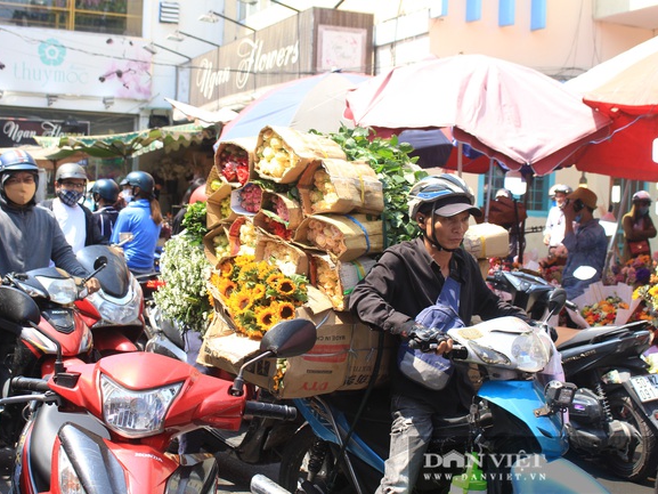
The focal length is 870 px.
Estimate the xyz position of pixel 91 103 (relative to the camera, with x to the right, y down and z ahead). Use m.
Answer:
(-7.19, -4.36, 26.31)

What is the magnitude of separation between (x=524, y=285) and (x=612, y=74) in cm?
312

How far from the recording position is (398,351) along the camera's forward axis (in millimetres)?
4227

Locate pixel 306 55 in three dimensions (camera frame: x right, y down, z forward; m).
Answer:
(-0.46, -3.87, 17.59)

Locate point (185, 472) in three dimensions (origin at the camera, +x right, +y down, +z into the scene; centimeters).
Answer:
(-48, 75, 289)

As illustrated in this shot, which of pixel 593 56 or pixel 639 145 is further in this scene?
pixel 593 56

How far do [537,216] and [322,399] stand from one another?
1398 cm

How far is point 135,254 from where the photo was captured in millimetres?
8970

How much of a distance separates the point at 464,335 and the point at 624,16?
14240mm

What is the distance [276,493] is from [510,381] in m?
1.38

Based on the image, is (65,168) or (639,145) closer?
(65,168)

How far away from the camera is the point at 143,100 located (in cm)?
2672

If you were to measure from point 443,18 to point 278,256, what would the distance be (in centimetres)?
1153

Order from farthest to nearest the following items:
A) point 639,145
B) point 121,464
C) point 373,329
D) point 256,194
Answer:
point 639,145 > point 256,194 > point 373,329 > point 121,464

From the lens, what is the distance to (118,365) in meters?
2.90

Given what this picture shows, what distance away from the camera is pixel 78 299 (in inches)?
204

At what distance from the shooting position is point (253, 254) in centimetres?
510

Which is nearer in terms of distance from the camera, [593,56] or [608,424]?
[608,424]

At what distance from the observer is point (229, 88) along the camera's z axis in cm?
2135

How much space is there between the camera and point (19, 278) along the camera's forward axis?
4.95 meters

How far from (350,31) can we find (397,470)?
1426 centimetres

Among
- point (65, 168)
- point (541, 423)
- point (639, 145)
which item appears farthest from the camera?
point (639, 145)

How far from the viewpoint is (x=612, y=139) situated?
10.2m
